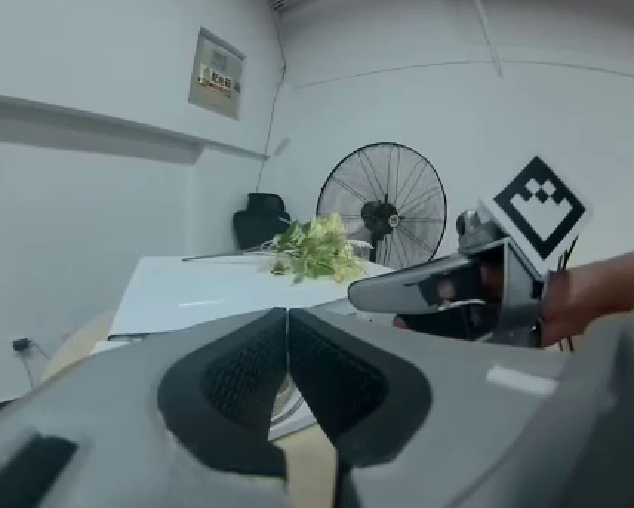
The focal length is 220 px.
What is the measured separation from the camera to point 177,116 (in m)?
0.92

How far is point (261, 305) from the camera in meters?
0.27

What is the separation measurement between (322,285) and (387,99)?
1.65 meters

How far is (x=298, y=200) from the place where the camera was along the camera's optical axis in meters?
1.85

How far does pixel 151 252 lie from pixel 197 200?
0.44m

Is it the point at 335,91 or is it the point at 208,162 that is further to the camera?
the point at 335,91

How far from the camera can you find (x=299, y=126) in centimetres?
168.9

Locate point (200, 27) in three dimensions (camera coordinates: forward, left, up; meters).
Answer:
(0.818, 0.705, 1.386)

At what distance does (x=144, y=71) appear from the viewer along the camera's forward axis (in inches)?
26.26

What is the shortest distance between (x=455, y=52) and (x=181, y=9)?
1902 mm

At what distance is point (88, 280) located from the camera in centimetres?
81.5

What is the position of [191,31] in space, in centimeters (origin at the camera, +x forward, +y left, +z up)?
(78.1, 72.9, 129.7)

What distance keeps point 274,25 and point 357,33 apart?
810 mm

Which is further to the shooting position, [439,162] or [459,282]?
[439,162]

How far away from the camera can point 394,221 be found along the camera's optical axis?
46.79 inches

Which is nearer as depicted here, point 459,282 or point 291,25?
point 459,282

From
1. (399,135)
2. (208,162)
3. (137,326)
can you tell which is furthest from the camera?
(399,135)

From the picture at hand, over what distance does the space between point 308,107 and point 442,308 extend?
1943 millimetres

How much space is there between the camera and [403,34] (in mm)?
1179

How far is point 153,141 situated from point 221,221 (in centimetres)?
71.2

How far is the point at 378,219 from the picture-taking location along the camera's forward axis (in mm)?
1197

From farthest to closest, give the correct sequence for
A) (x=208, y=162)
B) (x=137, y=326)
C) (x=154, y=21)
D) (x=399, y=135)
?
(x=399, y=135)
(x=208, y=162)
(x=154, y=21)
(x=137, y=326)

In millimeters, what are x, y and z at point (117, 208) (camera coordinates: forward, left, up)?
(880, 1029, 189)
